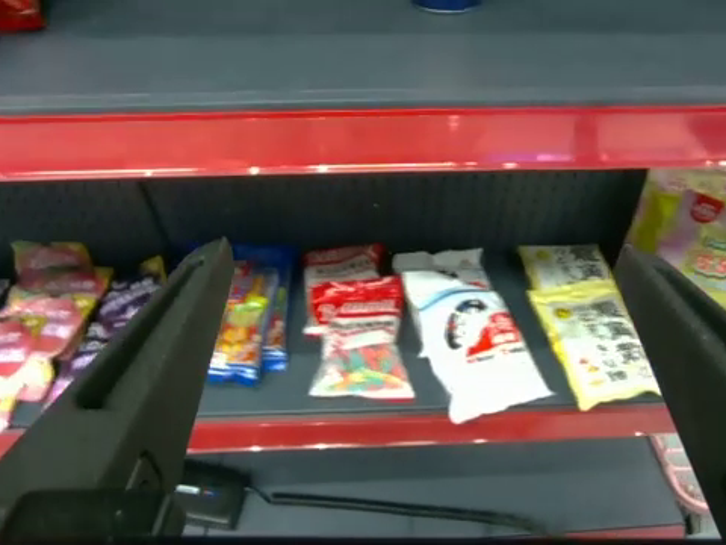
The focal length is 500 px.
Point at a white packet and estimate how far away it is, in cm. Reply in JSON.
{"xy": [484, 368], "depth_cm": 59.1}
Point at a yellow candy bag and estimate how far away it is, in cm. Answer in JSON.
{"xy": [581, 311], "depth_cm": 67.2}
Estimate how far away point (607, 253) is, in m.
0.781
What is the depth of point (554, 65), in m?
0.345
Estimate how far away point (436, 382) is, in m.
0.615
